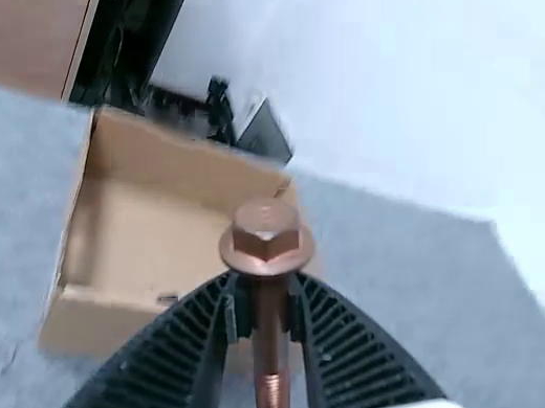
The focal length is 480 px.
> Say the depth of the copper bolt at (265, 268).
115 mm
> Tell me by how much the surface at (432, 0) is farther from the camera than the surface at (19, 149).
370 mm
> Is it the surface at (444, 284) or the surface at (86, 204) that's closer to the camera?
the surface at (86, 204)
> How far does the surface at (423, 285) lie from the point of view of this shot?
552 mm
